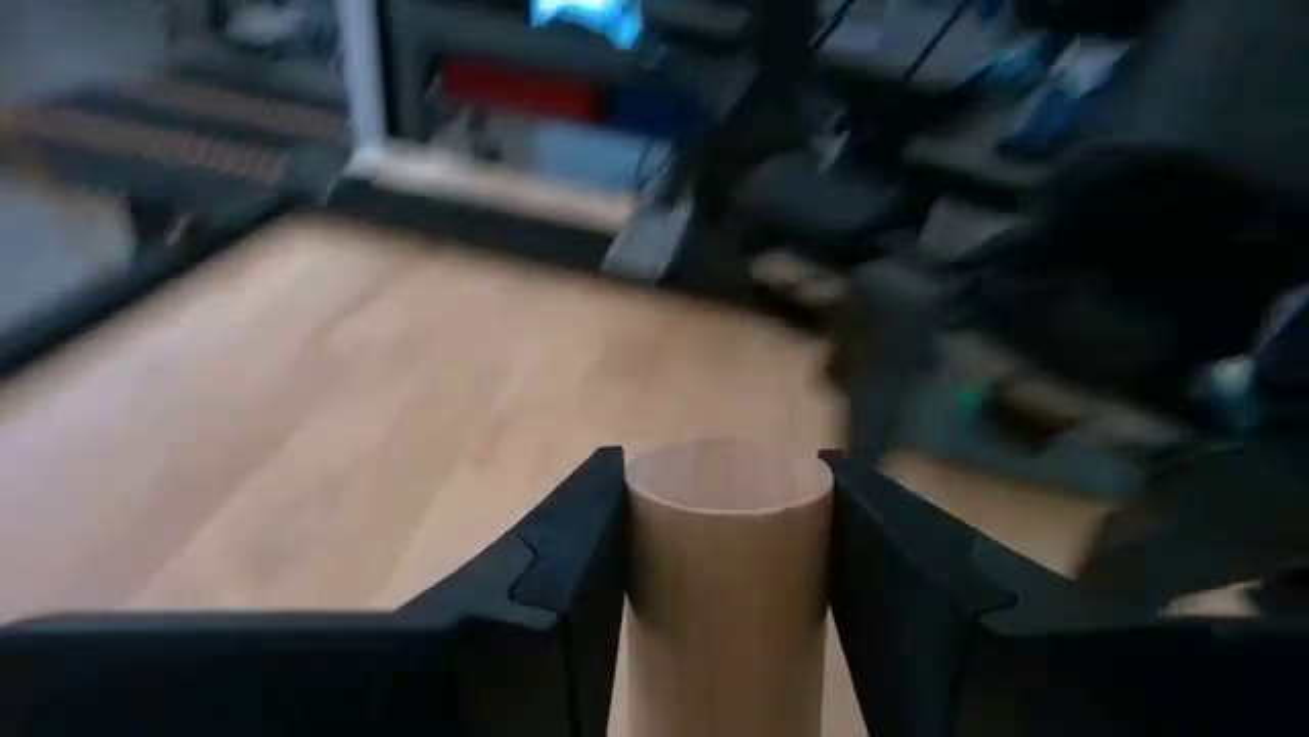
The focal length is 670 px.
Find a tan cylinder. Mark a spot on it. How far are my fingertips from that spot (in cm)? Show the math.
Where the fingertips would meet: at (721, 491), depth ≈ 11.0 cm
Tan cylinder: at (692, 594), depth ≈ 8.6 cm
Forward = object depth - fingertip depth = 8.6 - 11.0 = -2.4 cm
Right of the fingertips ≈ -0.6 cm
Down from the fingertips ≈ 0.9 cm
Distance = √(forward² + right² + down²) = √((-2.4)² + (-0.6)² + 0.9²) = 2.6 cm
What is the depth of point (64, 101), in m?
2.853
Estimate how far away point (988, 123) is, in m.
0.927
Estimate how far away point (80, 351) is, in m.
0.393
